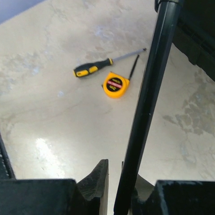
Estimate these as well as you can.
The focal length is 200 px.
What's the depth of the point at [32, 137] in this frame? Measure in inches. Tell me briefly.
I'd say 19.1 inches.
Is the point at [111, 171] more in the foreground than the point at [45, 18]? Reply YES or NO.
YES.
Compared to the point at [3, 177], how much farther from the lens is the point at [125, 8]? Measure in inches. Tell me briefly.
Just about 4.7 inches.
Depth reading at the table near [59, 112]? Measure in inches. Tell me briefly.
Depth: 19.6 inches.
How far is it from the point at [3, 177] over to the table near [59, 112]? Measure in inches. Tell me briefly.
The distance is about 7.8 inches.
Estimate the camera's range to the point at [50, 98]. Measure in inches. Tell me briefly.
It's about 20.2 inches away.
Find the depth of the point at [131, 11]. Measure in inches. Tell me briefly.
Around 22.4 inches.
